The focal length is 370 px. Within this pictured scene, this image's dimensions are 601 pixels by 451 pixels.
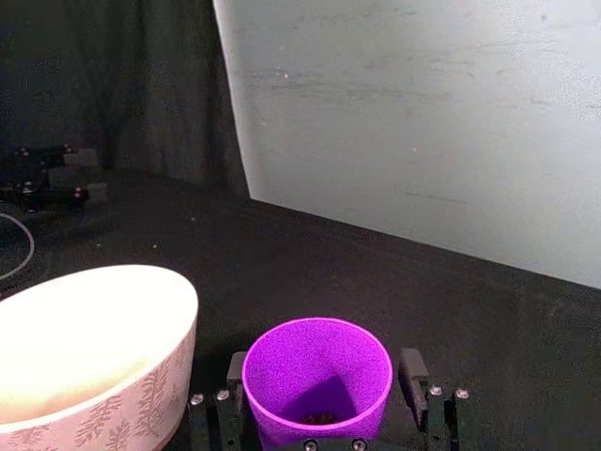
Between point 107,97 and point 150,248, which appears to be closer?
point 150,248

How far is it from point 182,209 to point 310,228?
0.221 m

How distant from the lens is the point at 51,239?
507 millimetres

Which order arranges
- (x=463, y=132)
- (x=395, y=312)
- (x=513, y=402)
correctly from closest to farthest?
(x=513, y=402) → (x=395, y=312) → (x=463, y=132)

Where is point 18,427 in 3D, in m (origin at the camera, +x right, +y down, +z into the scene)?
(-0.109, 0.078, 0.142)

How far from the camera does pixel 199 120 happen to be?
935 millimetres

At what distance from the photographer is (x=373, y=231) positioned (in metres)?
0.477

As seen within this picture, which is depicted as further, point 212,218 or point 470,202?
point 470,202

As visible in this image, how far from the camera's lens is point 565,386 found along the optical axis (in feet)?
0.808

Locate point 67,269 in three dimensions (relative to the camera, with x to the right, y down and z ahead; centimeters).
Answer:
(-27.3, 5.1, 43.0)

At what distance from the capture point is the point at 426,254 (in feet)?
1.372

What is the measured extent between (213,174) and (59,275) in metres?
0.588

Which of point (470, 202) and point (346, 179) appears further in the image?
point (346, 179)

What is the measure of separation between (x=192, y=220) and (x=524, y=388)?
0.443 metres

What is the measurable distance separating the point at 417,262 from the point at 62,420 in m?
0.341

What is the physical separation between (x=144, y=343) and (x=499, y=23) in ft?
2.137

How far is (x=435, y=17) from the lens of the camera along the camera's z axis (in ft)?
2.026

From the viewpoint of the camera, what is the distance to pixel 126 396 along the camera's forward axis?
0.163 m

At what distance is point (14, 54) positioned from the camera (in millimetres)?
696

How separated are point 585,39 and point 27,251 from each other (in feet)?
2.651

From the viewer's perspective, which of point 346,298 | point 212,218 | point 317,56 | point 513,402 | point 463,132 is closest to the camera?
point 513,402

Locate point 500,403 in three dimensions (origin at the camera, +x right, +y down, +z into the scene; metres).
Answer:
(0.130, 0.116, 0.239)

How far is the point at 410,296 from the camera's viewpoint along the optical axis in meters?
0.349
